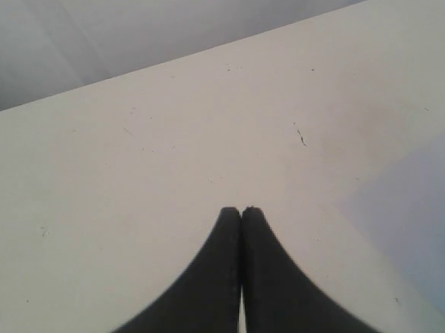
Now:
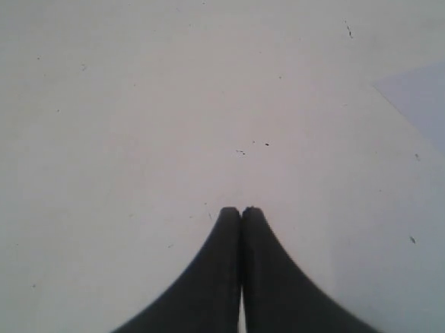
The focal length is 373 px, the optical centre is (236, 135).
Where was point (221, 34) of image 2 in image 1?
[183, 161]
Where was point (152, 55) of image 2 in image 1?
[119, 203]
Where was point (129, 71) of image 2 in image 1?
[100, 230]
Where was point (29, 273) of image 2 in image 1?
out of view
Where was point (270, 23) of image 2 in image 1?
[227, 138]
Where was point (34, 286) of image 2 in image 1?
out of view
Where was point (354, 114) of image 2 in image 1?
[331, 256]
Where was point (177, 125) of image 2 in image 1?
hidden
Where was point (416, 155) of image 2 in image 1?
[397, 304]
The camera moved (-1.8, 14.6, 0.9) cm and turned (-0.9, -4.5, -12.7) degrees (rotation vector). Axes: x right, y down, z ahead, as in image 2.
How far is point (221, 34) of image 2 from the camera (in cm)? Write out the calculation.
In image 1: (183, 161)
Lens distortion: small
Without the rotation = (183, 161) rotated by (0.9, 4.5, 12.7) degrees = (209, 146)
Disparity in y = 146 - 34 = 112 px
Pixels from centre = 146 - 135 = 11 px
Depth = (focal length · move down - pixels from centre · move ahead) / disparity = (373 · 14.6 - 11 · 0.9) / 112 = (5445.8 - 9.9) / 112 = 5435.9 / 112 = 48.5 cm
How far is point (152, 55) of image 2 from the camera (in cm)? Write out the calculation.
In image 1: (119, 203)
Lens distortion: small
Without the rotation = (119, 203) rotated by (0.9, 4.5, 12.7) degrees = (139, 172)
Disparity in y = 172 - 55 = 117 px
Pixels from centre = 172 - 135 = 37 px
Depth = (focal length · move down - pixels from centre · move ahead) / disparity = (373 · 14.6 - 37 · 0.9) / 117 = (5445.8 - 33.3) / 117 = 5412.5 / 117 = 46.3 cm
